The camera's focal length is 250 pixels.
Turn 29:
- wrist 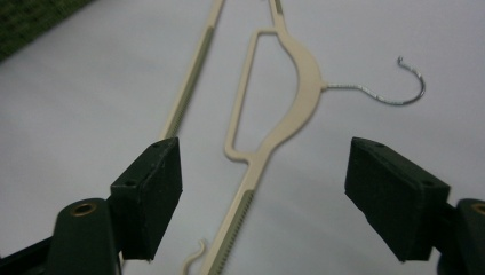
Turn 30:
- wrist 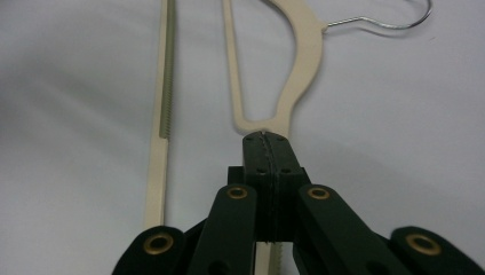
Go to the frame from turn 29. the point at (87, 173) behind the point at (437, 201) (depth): 133 mm
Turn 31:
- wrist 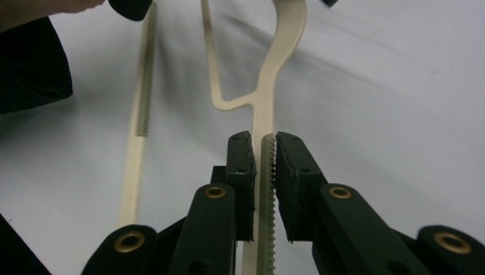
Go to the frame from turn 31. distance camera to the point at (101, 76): 215 mm
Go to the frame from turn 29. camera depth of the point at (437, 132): 177 mm
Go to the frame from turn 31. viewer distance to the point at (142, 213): 160 mm
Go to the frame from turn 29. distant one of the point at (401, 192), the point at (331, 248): the point at (331, 248)
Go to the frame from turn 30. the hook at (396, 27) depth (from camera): 182 mm
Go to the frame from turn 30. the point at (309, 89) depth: 169 mm
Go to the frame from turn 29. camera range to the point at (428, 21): 237 mm
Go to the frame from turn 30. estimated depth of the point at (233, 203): 69 mm
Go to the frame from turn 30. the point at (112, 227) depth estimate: 145 mm
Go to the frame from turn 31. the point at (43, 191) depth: 171 mm
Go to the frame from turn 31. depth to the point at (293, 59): 212 mm
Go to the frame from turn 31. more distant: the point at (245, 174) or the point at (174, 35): the point at (174, 35)
